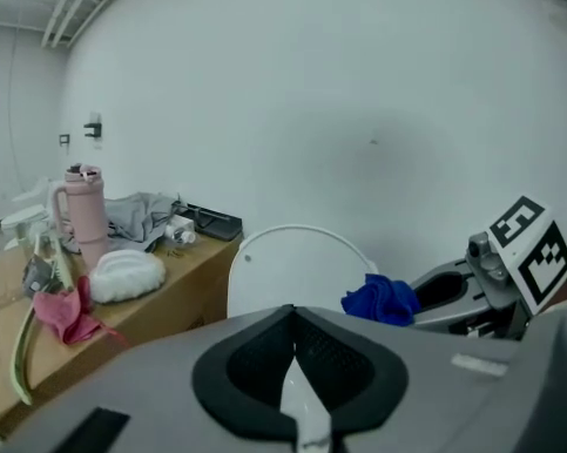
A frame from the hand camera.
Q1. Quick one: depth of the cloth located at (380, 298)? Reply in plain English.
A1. The camera sees the cloth located at (380, 298) at a depth of 15.2 centimeters.

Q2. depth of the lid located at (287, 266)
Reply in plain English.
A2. The lid located at (287, 266) lies at roughly 39.5 centimeters from the camera.

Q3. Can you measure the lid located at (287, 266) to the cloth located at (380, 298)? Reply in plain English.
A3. Measured point to point, the lid located at (287, 266) and the cloth located at (380, 298) are 25.8 centimeters apart.

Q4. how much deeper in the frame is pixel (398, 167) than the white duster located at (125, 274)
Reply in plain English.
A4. Depth-wise, pixel (398, 167) exceeds the white duster located at (125, 274) by 17.6 centimeters.

